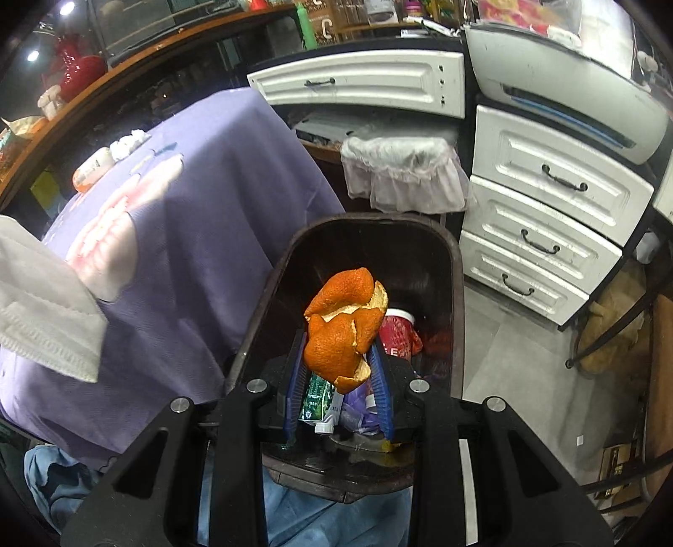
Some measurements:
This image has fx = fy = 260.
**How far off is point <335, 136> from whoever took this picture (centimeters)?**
77.7 centimeters

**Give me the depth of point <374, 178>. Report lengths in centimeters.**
67.3 centimeters

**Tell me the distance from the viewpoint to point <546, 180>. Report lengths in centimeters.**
37.8 centimeters

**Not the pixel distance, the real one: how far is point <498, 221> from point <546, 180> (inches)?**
6.9 inches

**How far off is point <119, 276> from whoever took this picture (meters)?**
0.125 meters

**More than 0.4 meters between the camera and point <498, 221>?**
yes

